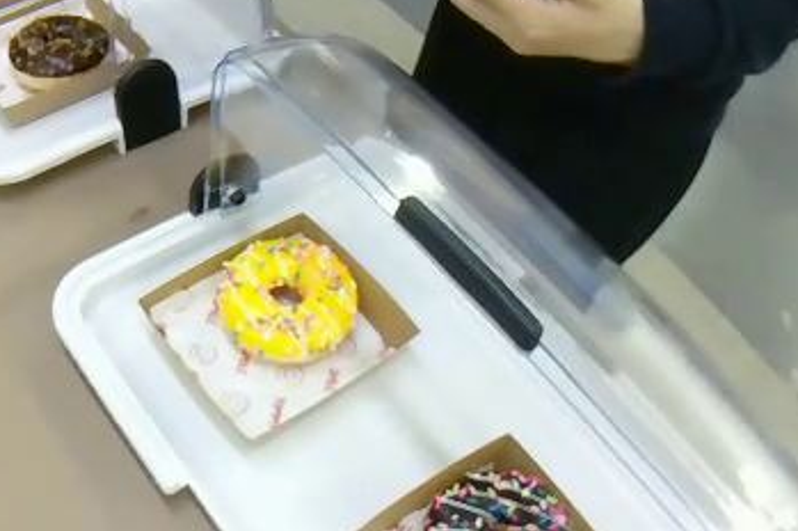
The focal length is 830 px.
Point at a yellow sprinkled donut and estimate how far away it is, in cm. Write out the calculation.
Position in the image: (289, 294)
Edge pixels: (218, 299), (357, 299)
Size in the image = 357 - 218 = 139 px
Actual size ≈ 9.4 cm
Depth = focal length × actual size / size in the image = 830 × 9.4 / 139 = 56.1 cm
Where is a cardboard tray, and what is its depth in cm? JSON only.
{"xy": [497, 454], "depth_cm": 51.6}
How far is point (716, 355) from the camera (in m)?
1.695
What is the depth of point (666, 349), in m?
0.392
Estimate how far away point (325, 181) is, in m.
0.634
